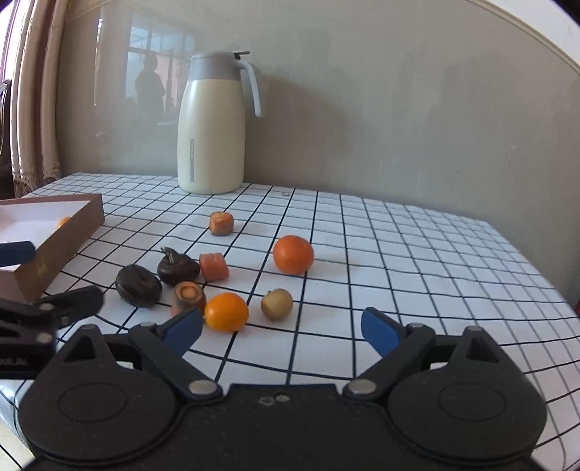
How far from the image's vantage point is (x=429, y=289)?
0.278m

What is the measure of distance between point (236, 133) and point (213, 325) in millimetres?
377

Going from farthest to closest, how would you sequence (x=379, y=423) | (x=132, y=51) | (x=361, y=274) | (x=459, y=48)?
(x=132, y=51) > (x=459, y=48) > (x=361, y=274) > (x=379, y=423)

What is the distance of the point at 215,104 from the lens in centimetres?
41.4

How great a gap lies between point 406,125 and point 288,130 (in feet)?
0.837

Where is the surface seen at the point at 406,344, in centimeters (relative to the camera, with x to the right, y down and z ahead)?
(3.9, 3.1, 7.6)

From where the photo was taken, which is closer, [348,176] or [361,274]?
[361,274]

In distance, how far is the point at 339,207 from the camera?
0.489m

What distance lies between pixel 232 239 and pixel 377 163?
0.369 m

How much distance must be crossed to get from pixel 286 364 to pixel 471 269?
1.018 ft

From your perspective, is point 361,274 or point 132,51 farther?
point 132,51

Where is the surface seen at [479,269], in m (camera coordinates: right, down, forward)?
(0.290, 0.033, 0.327)

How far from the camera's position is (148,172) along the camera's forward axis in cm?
62.0

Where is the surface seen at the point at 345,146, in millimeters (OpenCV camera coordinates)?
(128, -211, 532)

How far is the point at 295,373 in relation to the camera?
0.579 ft

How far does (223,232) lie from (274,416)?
1.034 ft

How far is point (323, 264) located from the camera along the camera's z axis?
31.1cm

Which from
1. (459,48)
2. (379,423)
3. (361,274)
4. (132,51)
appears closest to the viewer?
(379,423)

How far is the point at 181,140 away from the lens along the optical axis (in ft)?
1.486

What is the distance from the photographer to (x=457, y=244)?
39.4cm

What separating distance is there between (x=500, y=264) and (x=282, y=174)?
0.472m

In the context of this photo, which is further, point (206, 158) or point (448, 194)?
point (448, 194)

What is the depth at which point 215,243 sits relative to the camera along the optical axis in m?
0.334
